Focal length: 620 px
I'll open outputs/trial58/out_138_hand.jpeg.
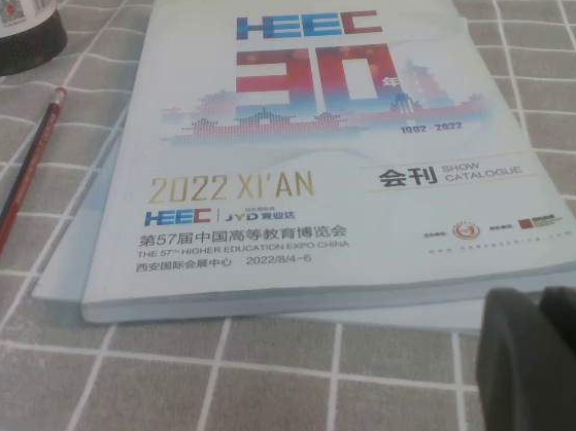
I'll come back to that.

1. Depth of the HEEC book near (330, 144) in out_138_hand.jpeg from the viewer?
12.9 in.
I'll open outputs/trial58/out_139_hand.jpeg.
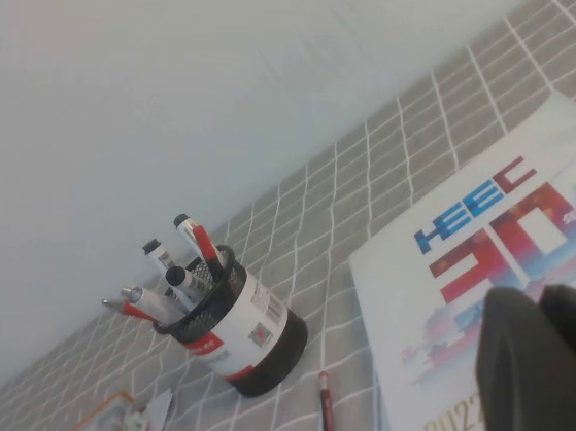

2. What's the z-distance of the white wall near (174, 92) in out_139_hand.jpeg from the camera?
31.3 in.
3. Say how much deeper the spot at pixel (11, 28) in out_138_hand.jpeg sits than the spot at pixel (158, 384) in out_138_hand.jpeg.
6.4 in.
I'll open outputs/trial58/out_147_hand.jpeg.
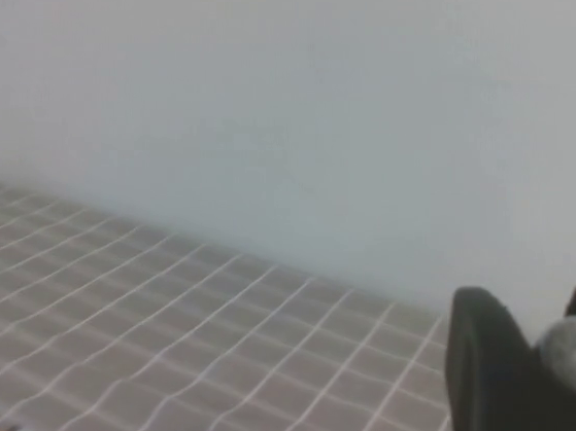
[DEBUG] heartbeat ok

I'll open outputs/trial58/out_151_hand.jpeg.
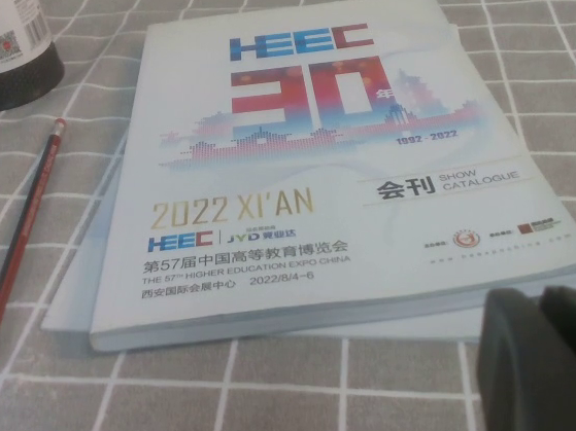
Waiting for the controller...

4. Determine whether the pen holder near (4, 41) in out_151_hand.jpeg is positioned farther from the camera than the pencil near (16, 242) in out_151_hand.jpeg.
Yes.
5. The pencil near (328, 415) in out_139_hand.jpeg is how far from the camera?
16.8 in.
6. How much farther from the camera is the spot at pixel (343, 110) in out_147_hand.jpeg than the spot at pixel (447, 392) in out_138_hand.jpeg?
13.9 in.
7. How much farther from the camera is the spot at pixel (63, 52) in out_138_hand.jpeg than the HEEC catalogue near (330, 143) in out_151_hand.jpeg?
4.1 in.
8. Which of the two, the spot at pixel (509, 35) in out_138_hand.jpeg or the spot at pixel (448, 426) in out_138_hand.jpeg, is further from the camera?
The spot at pixel (509, 35) in out_138_hand.jpeg.
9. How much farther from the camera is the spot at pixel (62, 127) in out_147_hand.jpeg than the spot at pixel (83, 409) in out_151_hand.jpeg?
21.6 in.
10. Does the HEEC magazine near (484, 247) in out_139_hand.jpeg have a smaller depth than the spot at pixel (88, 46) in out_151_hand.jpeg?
Yes.
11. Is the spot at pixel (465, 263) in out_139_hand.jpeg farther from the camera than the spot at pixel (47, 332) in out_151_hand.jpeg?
Yes.
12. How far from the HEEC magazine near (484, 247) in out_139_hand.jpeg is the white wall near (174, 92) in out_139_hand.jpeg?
19.7 in.
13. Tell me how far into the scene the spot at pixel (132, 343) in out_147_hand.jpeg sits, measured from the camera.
22.6 in.
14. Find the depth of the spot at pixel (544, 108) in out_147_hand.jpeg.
19.7 in.
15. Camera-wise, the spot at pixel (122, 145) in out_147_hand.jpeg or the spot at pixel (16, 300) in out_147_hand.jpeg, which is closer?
The spot at pixel (16, 300) in out_147_hand.jpeg.
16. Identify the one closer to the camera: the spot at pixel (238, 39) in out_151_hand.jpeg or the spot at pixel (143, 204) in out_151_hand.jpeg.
The spot at pixel (143, 204) in out_151_hand.jpeg.
